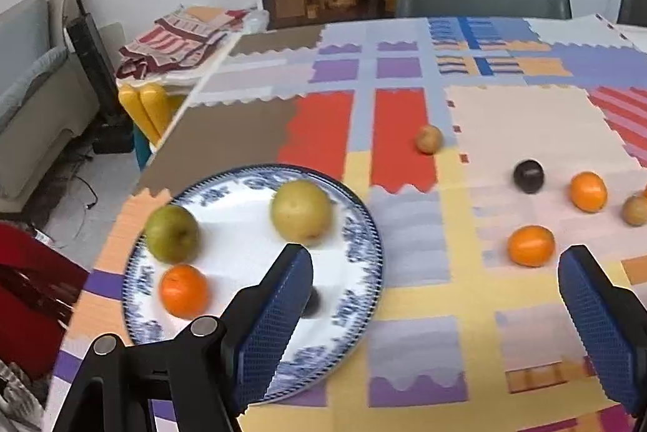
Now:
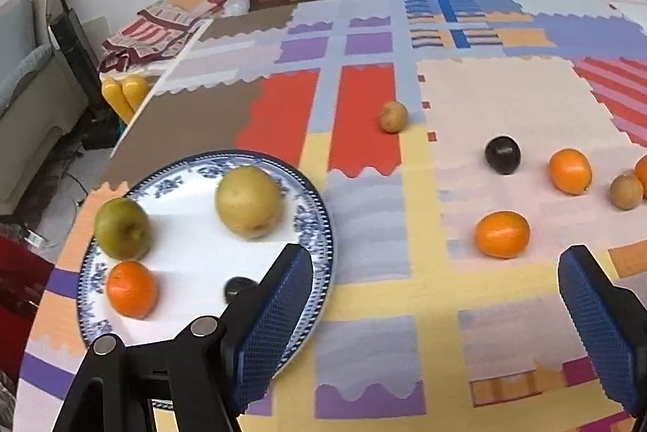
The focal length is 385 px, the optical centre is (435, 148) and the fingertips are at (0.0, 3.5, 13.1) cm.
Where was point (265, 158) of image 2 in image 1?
[311, 173]
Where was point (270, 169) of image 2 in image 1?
[318, 183]
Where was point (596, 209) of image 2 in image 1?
[611, 225]
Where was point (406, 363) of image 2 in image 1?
[450, 357]
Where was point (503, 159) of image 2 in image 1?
[529, 180]
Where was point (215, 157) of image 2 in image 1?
[261, 170]
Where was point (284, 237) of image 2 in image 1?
[331, 246]
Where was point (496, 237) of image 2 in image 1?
[526, 247]
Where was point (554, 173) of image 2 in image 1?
[574, 193]
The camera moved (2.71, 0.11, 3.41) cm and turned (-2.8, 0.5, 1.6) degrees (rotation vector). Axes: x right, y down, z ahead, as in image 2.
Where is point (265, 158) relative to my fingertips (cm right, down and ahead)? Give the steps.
Match in image 1: (311, 173)
Lens distortion: too large to triangulate
Depth by eye ≈ 29.3 cm
Right of the camera ≈ -13.9 cm
Down from the camera ≈ 0.8 cm
Offset = (right, down, depth) − fingertips = (-13.9, 0.8, 29.3) − (0.0, 3.5, 13.1) = (-13.9, -2.7, 16.2) cm
Is that point where the fingertips would close? no
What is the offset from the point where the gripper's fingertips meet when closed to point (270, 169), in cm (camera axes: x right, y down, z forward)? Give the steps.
Match in image 1: (318, 183)
Lens distortion: too large to triangulate
Depth by eye ≈ 28.7 cm
Right of the camera ≈ -13.1 cm
Down from the camera ≈ 1.6 cm
Offset = (right, down, depth) − fingertips = (-13.1, 1.6, 28.7) − (0.0, 3.5, 13.1) = (-13.1, -1.9, 15.6) cm
Is that point where the fingertips would close? no
